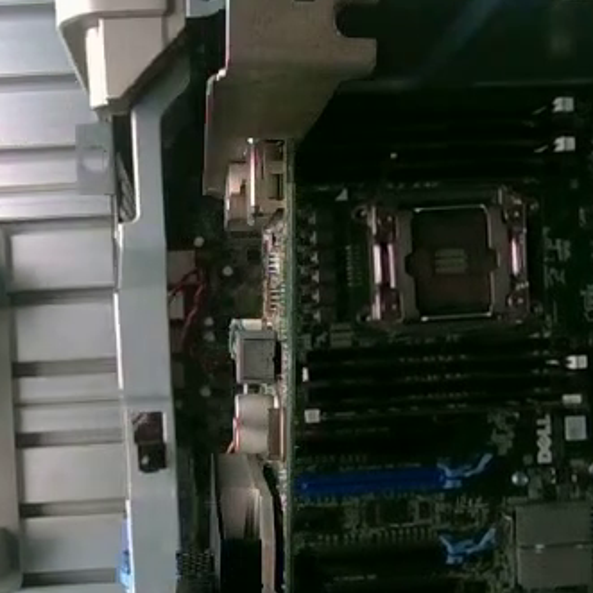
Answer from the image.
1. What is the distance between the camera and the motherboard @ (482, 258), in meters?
The estimated depth of the motherboard @ (482, 258) from the camera is 0.381 meters.
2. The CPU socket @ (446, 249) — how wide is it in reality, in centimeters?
From the image, the width of the CPU socket @ (446, 249) is estimated at 8.4 centimeters.
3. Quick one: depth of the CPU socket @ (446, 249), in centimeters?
The distance between the lens and the CPU socket @ (446, 249) is 38.0 centimeters.
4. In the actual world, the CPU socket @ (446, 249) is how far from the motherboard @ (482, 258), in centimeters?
The real-world distance between the CPU socket @ (446, 249) and the motherboard @ (482, 258) is approximately 2.0 centimeters.
